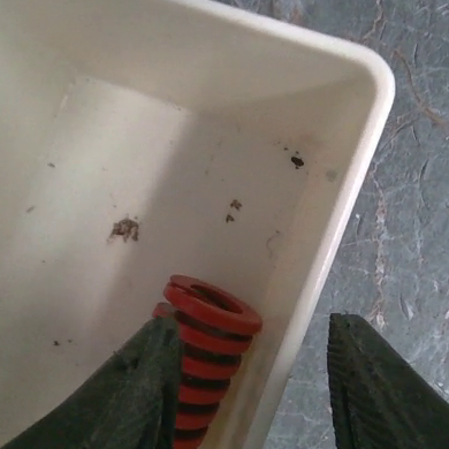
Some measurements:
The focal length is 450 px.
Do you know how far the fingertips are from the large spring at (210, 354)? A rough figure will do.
2 cm, roughly.

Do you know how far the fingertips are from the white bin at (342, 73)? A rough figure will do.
6 cm, roughly.

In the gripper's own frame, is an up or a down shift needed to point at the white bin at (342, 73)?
Shift up.

